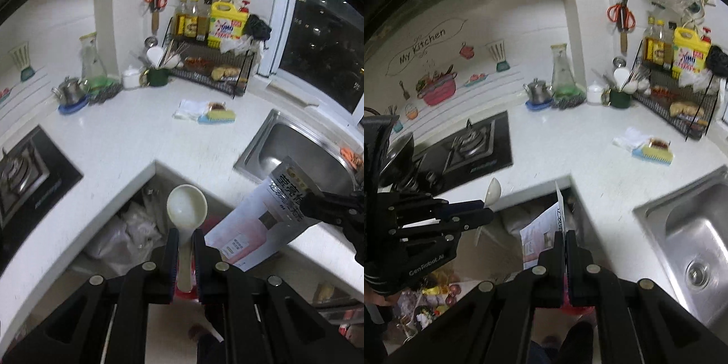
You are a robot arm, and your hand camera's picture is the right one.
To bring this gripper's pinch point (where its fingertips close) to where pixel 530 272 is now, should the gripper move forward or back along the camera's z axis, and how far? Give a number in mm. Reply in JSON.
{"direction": "back", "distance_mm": 53}

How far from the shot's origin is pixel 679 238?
1.288ft

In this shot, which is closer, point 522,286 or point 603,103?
point 522,286

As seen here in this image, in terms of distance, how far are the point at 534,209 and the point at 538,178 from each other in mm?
341

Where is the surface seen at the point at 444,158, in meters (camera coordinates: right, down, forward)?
(-0.407, -0.098, 0.588)

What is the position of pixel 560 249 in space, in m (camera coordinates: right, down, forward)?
(0.009, 0.041, 0.098)

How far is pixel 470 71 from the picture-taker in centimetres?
59.2

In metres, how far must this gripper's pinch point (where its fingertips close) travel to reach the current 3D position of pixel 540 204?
0.630

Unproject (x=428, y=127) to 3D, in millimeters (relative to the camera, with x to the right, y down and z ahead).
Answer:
(-630, -297, 709)

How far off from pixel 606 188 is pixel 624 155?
0.420 feet

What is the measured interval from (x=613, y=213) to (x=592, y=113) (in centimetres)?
41.6

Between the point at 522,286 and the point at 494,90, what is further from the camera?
the point at 494,90

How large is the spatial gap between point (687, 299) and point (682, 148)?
416 millimetres

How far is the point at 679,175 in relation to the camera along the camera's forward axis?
328mm

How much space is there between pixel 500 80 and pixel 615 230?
761 millimetres

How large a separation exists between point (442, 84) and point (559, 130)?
1.996ft

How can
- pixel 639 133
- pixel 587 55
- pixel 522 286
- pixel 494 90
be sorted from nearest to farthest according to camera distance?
pixel 522 286 → pixel 639 133 → pixel 587 55 → pixel 494 90

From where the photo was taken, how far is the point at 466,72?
23.26 inches

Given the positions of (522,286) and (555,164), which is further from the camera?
(555,164)

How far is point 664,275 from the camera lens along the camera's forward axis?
20.6 centimetres

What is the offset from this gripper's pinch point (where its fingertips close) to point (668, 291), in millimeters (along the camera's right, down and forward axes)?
(187, 141, 57)

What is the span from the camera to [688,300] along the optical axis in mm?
157

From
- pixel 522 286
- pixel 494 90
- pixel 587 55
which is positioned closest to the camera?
pixel 522 286

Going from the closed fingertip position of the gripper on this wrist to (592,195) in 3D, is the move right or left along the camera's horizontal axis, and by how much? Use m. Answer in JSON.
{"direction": "right", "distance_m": 0.086}

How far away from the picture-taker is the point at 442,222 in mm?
136

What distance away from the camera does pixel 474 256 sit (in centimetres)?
69.6

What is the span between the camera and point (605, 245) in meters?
0.277
